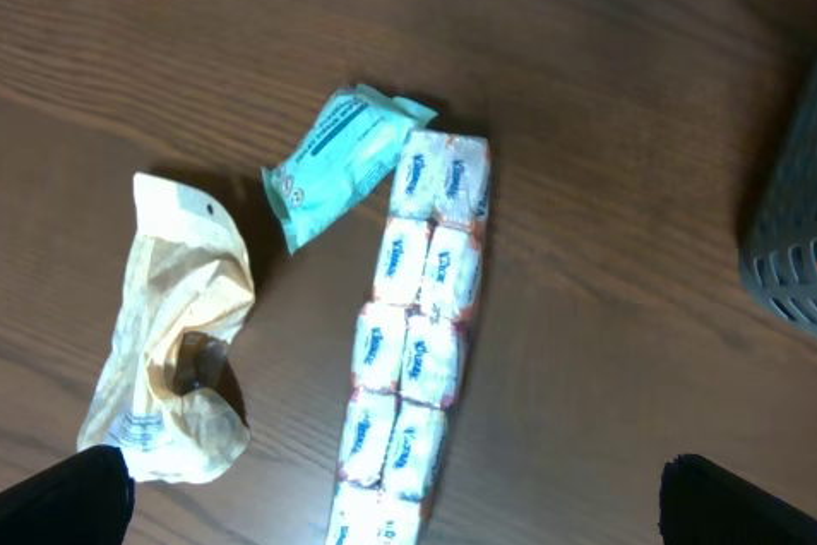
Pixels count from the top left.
The approach-axis offset between the TCP and the teal packet is 12 inches.
The teal packet lies to the gripper's left.
